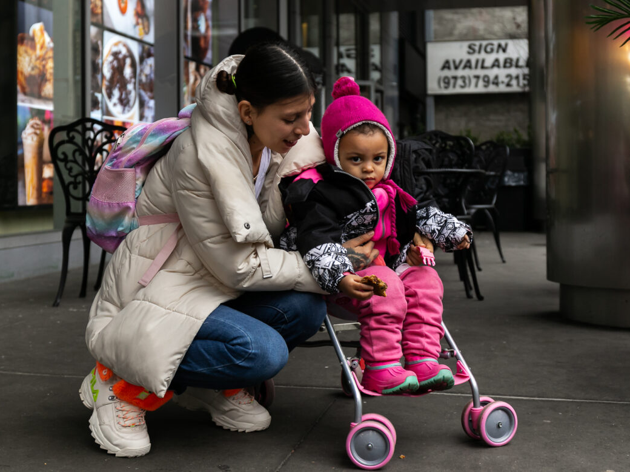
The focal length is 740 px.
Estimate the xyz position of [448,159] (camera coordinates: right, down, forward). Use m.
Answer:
(1.05, -0.60, 5.81)

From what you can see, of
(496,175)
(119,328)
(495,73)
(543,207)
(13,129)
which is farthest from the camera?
(495,73)

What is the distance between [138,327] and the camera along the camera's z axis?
205 cm

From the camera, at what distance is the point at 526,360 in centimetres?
329

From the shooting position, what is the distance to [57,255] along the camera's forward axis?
6.36 m

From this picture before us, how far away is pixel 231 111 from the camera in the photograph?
6.96 feet

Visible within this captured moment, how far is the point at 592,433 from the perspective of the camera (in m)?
2.31

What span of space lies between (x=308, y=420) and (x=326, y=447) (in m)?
0.28

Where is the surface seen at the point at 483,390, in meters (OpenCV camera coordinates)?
(0.64, 0.58, 2.82)

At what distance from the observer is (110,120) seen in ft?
24.0

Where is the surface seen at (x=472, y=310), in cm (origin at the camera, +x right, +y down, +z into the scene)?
(97, 46, 457)

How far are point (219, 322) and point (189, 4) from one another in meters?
7.76

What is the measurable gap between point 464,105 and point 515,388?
22999 mm

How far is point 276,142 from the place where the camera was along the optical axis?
7.08 ft

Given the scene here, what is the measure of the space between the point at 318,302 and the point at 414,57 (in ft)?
71.4

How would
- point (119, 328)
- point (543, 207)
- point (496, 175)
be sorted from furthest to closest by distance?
point (543, 207), point (496, 175), point (119, 328)

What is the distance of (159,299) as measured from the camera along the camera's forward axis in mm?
2094

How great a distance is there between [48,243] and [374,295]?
15.8 feet

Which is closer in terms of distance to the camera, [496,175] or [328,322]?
[328,322]

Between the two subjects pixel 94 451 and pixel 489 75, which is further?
pixel 489 75

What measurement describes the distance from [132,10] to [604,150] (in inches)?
220

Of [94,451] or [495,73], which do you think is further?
[495,73]

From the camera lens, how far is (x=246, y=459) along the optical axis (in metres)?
2.11
